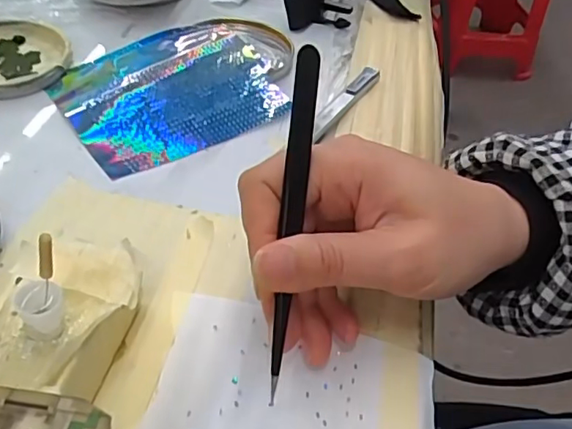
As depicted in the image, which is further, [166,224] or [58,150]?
[58,150]

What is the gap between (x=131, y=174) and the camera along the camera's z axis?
30.2cm

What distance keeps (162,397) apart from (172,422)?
0.011m

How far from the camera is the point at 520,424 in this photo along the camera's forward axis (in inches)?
15.81

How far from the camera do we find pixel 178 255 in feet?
0.869

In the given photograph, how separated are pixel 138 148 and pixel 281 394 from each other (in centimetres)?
16.8

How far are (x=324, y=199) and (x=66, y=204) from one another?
0.141 m

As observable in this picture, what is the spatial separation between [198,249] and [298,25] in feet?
0.780

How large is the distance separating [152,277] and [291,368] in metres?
0.076

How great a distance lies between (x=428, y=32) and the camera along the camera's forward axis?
44.6cm

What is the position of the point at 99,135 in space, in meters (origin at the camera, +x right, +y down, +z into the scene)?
(-0.105, -0.045, 0.321)

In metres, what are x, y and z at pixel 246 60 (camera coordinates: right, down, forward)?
(-0.026, -0.100, 0.368)

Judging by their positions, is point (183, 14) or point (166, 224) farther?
point (183, 14)

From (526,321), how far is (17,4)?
15.50 inches

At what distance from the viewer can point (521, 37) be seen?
194.7 cm

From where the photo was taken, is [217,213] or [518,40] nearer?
[217,213]

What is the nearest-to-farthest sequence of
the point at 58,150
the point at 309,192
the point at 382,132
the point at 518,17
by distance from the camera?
1. the point at 309,192
2. the point at 58,150
3. the point at 382,132
4. the point at 518,17

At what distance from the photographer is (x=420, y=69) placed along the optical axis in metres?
0.403

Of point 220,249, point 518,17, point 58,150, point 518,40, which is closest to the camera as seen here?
point 220,249

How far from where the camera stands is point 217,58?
14.45 inches

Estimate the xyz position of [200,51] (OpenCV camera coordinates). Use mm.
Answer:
(-56, -106, 368)

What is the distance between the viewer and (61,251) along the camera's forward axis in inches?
8.62

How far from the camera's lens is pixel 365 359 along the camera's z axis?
9.21 inches
